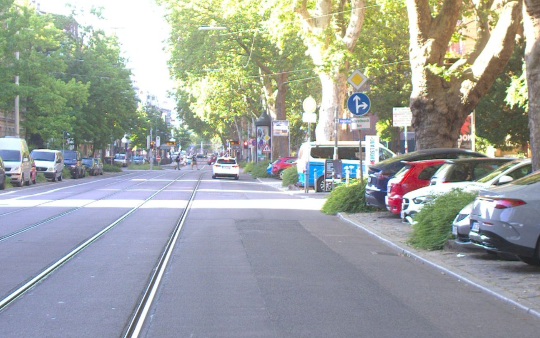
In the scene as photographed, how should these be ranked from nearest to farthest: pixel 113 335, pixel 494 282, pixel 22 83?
pixel 113 335 → pixel 494 282 → pixel 22 83

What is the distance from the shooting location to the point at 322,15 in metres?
69.6

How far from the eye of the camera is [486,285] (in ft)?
57.9

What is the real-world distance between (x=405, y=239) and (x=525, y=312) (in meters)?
11.5

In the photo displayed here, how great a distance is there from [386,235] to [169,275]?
10.6 metres

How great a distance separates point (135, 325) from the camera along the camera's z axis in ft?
42.3

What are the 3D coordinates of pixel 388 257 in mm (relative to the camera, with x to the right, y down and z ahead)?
(1892, 1393, 22809)

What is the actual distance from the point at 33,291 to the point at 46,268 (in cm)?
318

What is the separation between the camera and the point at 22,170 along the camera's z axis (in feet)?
229

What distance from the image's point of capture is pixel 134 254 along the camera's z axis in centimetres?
2173

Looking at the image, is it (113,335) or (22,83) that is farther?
(22,83)

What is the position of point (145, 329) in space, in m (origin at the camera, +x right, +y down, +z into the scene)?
(-1.12, 1.44, 12.84)

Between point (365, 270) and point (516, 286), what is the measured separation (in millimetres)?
3026

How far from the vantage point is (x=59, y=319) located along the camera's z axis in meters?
13.3

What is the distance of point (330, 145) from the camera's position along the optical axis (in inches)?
2263

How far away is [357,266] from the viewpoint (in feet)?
67.1

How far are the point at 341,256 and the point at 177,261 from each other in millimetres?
2983

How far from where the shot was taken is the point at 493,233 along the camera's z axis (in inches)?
742

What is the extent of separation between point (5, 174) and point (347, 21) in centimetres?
2001

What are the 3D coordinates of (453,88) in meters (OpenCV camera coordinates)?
(4.74, -2.06, 37.04)

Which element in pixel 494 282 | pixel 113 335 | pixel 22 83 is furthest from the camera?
pixel 22 83

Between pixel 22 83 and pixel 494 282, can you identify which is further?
pixel 22 83
